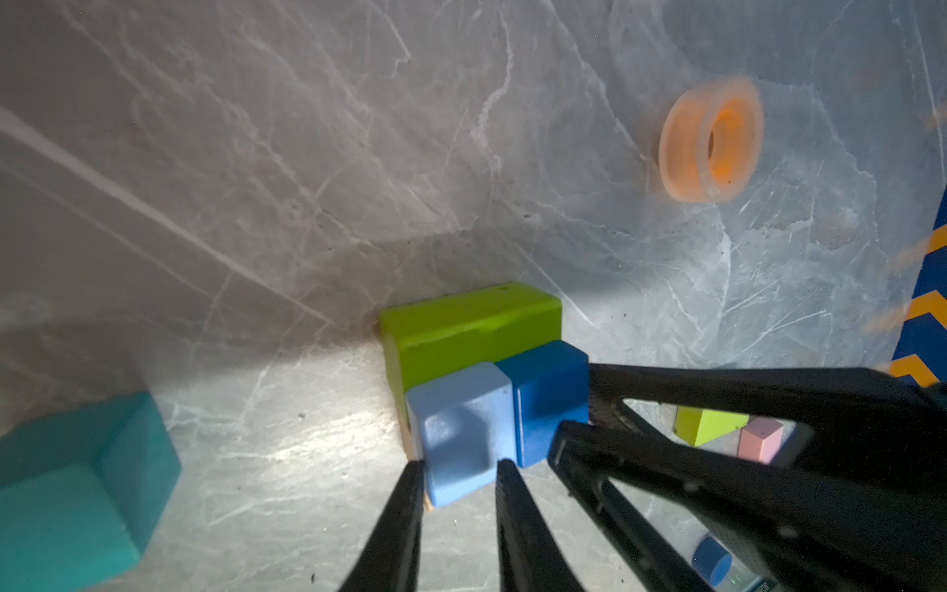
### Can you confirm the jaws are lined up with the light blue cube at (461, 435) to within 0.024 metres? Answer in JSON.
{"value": true}

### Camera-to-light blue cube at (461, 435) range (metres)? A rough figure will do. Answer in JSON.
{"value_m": 0.09}

